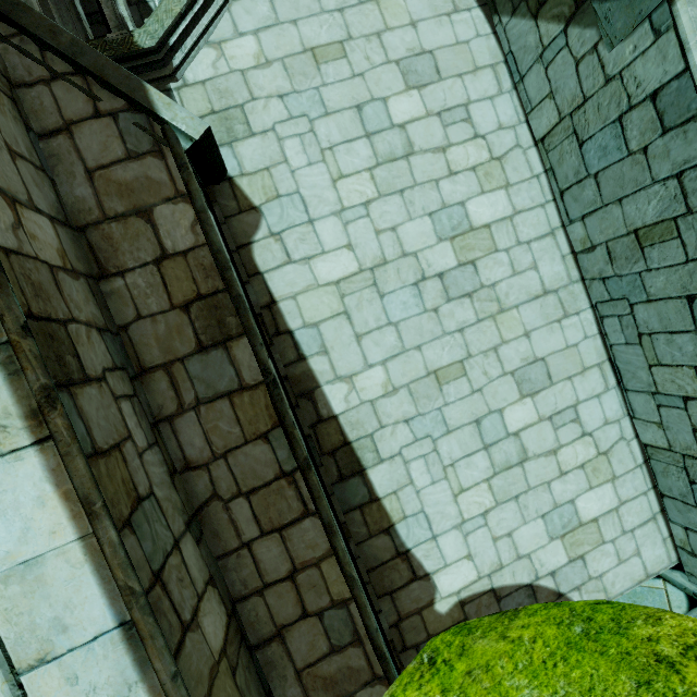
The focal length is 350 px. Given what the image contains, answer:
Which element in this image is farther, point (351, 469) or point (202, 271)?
point (351, 469)

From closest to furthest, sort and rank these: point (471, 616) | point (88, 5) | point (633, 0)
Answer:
point (633, 0) < point (471, 616) < point (88, 5)

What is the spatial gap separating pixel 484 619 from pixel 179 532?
1.99 metres

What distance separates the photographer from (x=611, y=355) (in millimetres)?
4012

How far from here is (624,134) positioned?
9.97ft

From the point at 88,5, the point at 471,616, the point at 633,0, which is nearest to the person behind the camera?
the point at 633,0

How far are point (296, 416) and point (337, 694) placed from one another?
7.70ft

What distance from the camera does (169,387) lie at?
2773mm

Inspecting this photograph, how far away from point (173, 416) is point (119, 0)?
3978 mm

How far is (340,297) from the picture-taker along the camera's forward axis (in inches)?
145

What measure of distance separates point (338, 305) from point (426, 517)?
2495mm

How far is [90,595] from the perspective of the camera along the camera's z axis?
1757 mm

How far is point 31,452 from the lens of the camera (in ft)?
5.65

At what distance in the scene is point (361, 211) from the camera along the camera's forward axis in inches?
146

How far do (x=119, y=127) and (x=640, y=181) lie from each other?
4386 millimetres

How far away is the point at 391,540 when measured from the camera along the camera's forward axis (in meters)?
3.74

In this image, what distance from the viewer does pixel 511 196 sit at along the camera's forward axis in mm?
3973

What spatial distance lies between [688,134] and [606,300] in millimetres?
1622

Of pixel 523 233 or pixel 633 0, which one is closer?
pixel 633 0

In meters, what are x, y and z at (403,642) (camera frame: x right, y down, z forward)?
(0.59, 3.16, 3.75)

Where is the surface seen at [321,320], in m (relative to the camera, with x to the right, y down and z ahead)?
(-0.28, -0.29, 3.65)

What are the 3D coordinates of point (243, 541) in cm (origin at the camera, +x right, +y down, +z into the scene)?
(-86, 158, 285)

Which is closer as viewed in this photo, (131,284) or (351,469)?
(131,284)
